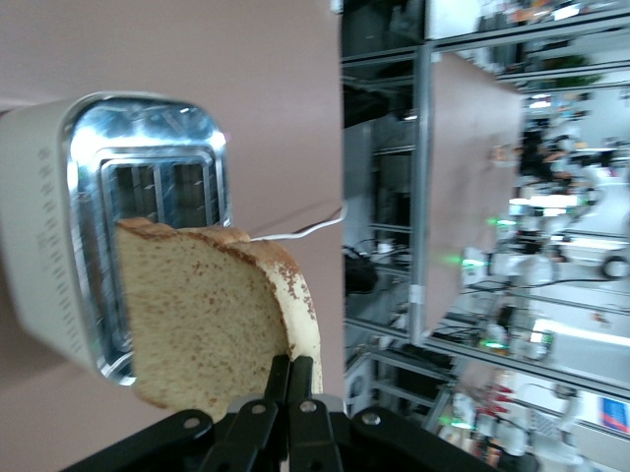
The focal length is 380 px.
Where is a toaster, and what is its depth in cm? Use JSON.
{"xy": [101, 157], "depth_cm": 28.1}
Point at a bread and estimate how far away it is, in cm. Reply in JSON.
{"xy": [218, 300], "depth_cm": 17.0}
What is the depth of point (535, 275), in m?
1.898
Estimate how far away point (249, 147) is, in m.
0.652
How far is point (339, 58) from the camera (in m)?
0.840
